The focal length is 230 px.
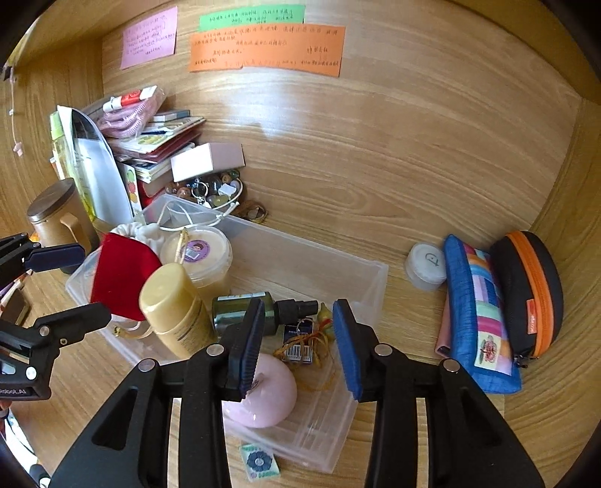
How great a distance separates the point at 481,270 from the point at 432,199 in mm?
107

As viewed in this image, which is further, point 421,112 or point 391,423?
point 421,112

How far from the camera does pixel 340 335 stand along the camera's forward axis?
97 millimetres

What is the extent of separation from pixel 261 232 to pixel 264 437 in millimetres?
181

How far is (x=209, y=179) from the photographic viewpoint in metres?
0.27

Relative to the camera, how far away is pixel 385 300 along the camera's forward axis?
254mm

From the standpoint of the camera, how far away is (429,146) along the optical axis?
212 millimetres

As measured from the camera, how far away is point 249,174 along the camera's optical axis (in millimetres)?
314

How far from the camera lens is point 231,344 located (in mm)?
83

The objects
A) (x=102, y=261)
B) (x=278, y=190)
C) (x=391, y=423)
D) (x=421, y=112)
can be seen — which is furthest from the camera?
(x=278, y=190)

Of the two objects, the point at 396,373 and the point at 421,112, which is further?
the point at 421,112

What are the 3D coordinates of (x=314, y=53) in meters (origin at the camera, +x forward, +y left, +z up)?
(0.184, -0.019, 0.213)

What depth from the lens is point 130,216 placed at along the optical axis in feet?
0.87

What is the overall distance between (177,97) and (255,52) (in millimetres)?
143

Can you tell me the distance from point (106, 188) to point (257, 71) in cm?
26.6

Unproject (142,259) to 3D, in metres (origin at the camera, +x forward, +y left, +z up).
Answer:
(0.145, 0.115, -0.008)

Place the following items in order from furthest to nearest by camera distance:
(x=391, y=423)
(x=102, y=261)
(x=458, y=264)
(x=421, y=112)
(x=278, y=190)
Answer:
1. (x=278, y=190)
2. (x=458, y=264)
3. (x=421, y=112)
4. (x=102, y=261)
5. (x=391, y=423)

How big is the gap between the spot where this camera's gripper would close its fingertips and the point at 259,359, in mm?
57

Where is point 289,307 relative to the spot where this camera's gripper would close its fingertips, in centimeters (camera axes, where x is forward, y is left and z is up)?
(7.1, 0.8, -1.5)

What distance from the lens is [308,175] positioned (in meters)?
0.29

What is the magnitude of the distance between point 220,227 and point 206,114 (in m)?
0.18

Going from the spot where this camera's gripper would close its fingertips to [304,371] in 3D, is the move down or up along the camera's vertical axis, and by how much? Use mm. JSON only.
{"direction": "down", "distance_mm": 74}

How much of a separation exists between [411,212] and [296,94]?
0.20m

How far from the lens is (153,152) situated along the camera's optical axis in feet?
0.71

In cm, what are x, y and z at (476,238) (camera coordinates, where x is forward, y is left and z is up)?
(25.3, -24.9, 1.5)

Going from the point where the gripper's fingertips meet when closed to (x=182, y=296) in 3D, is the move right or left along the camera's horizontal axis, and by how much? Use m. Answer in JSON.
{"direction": "left", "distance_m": 0.068}

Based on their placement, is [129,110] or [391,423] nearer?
[391,423]
